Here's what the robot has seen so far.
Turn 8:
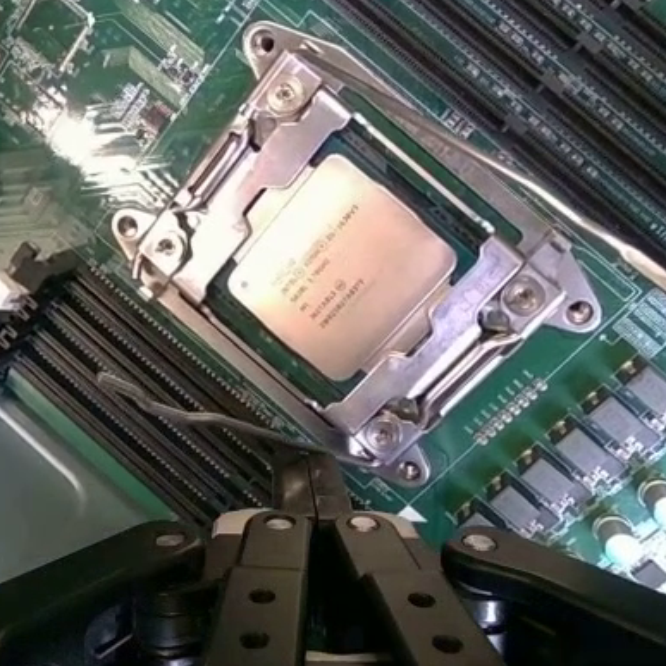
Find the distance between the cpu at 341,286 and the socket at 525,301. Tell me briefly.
~4.1 centimeters

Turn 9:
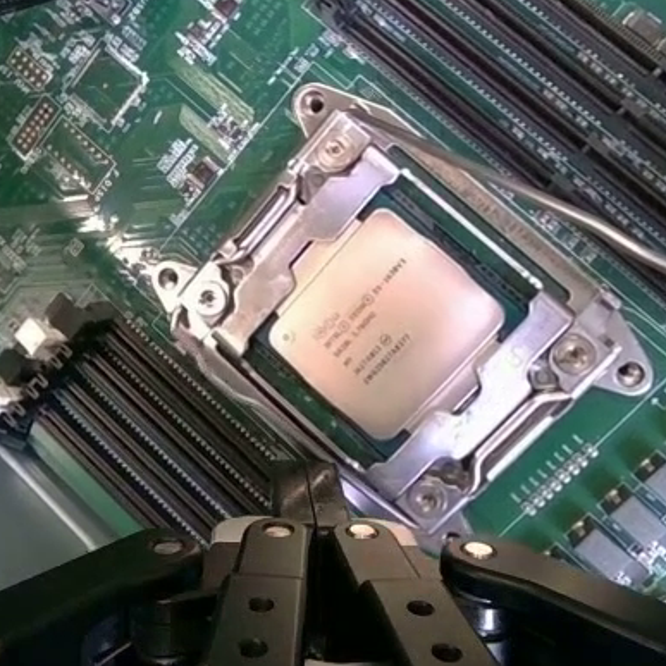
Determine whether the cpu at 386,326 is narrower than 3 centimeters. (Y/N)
N

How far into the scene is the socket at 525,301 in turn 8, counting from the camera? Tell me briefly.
Approximately 15.0 centimeters.

